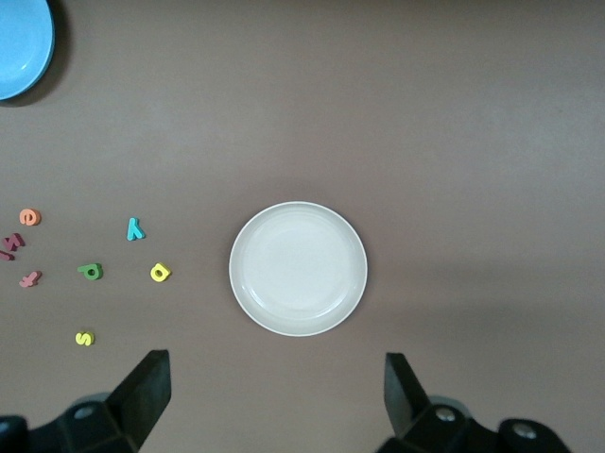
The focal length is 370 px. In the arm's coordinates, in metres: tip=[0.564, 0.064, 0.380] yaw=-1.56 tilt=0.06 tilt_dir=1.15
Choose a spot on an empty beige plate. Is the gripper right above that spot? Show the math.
Empty beige plate: at (298, 268)
Going straight down, the gripper lands at: (308, 244)
Error right in the image ≈ -0.014 m
Error up in the image ≈ -0.036 m
Image right, in the arm's axes = (cos(yaw), sin(yaw)) = (cos(-1.56), sin(-1.56)) = (0.011, -1.000)
Image up, in the arm's axes = (-sin(yaw), cos(yaw)) = (1.000, 0.011)
Move = error right · image right + error up · image up = -0.014 · (0.011, -1.000) + (-0.036) · (1.000, 0.011) = (-0.036, 0.014) m
Target = tip + move = (0.564, 0.064) + (-0.036, 0.014) = (0.528, 0.078) m
Length of the move = √((-0.036)² + 0.014²) = 0.039 m
Lined up (within 0.02 m)? 0.039 ≥ 0.02, so no
